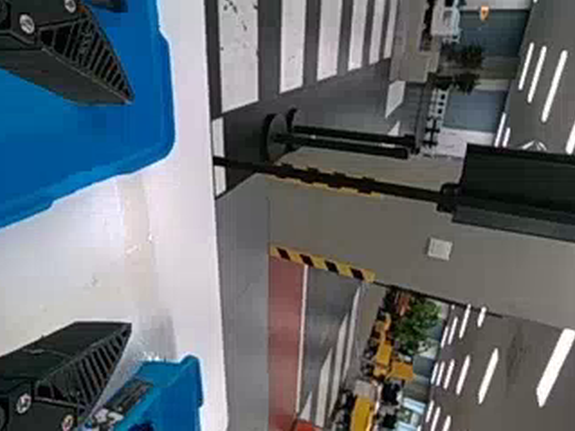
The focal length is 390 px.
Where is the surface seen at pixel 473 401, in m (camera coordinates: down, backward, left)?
(3.229, -6.864, -3.210)

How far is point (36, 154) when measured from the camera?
1.113ft

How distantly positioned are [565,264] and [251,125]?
1.926 metres

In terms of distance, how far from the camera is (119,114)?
412 mm

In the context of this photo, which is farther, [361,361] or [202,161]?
[361,361]

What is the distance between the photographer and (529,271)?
2267mm

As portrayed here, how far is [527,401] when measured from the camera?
489.8 centimetres

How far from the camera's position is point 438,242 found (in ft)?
7.922

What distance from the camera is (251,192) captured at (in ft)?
8.217

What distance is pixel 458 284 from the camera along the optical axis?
246.7cm

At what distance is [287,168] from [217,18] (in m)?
0.784

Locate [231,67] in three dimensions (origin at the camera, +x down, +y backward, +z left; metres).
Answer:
(-0.773, -2.019, 0.294)

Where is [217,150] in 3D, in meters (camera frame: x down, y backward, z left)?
(-0.344, -2.053, 0.375)

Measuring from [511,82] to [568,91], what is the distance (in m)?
5.232

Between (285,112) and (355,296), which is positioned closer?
(285,112)

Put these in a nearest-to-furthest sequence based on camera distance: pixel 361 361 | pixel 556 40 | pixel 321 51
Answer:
pixel 321 51 → pixel 556 40 → pixel 361 361

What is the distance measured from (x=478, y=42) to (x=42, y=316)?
12559 mm

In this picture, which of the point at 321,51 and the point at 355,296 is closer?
the point at 321,51

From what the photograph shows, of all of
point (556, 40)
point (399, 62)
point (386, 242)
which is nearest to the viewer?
point (386, 242)

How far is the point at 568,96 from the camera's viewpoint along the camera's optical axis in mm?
5979

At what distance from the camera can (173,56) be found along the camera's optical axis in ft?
1.651

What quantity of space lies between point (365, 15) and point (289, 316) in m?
3.250

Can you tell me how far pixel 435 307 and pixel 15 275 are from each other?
1154.2 cm
